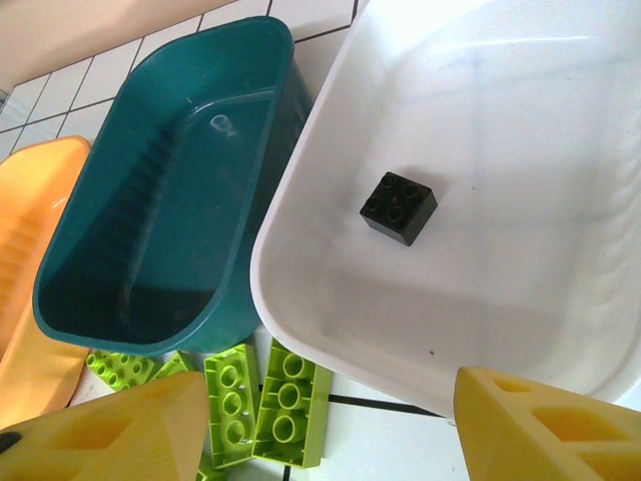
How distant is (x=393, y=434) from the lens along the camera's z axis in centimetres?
19.9

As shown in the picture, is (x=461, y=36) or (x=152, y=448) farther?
(x=461, y=36)

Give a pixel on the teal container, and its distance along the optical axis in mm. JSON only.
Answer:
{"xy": [151, 200], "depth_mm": 340}

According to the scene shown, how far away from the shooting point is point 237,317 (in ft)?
0.71

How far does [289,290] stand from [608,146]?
0.603 feet

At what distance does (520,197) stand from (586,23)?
0.11 meters

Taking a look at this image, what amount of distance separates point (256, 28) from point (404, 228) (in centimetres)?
18.8

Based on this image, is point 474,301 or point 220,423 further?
point 220,423

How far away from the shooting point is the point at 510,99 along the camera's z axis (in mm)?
242

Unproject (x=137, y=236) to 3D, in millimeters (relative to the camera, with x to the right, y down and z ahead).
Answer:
(-151, -6, 327)

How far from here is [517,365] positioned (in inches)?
7.31

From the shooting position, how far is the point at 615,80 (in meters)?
0.22

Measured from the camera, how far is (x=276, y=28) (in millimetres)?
269

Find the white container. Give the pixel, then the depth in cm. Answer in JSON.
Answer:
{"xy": [561, 302], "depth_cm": 18.8}

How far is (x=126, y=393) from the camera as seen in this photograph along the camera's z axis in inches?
3.06

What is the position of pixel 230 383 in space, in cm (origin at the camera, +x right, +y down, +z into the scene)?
(-5.4, 8.4, 24.1)

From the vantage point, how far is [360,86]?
246 millimetres

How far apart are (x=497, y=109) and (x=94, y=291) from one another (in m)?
0.30

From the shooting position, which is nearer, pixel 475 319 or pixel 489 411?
pixel 489 411
